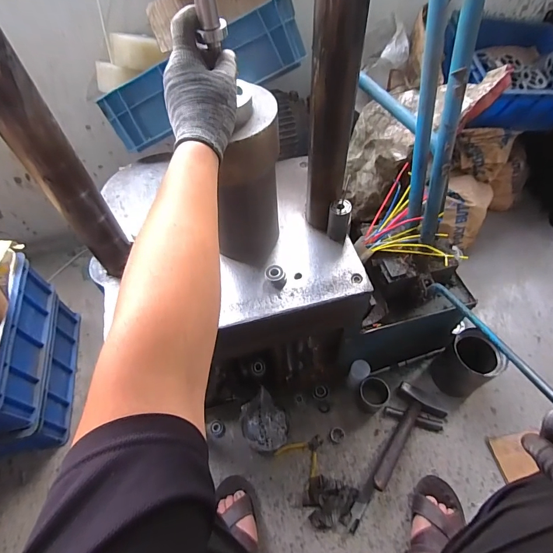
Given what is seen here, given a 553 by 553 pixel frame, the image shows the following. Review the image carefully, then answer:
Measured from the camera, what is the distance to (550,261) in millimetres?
1165

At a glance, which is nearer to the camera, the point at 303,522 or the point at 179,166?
the point at 179,166

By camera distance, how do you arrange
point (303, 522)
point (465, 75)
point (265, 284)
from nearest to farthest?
1. point (465, 75)
2. point (265, 284)
3. point (303, 522)

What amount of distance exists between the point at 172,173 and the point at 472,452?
929mm

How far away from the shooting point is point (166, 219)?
323 mm

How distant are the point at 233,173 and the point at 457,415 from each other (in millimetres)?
824

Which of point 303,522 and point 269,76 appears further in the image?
point 303,522

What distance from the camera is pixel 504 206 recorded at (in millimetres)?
1244

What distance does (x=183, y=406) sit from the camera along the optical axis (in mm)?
257

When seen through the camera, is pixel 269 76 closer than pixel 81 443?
No

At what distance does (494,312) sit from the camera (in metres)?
1.062

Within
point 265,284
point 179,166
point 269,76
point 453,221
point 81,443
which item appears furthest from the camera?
point 453,221

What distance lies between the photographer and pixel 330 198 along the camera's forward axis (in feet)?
2.082

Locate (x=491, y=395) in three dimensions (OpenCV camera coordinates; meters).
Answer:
(0.563, 0.311, 0.928)

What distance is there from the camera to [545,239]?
1.214 metres

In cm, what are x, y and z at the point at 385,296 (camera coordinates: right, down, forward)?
(23.4, 4.2, 75.9)

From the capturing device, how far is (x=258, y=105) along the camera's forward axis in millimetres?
493

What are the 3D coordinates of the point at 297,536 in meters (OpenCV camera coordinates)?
(0.047, 0.572, 0.778)

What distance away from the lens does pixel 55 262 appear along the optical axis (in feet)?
3.978

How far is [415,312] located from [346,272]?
25.2 centimetres

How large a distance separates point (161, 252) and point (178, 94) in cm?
20.8

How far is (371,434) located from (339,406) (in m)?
0.102

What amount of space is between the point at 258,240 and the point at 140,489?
1.483 feet
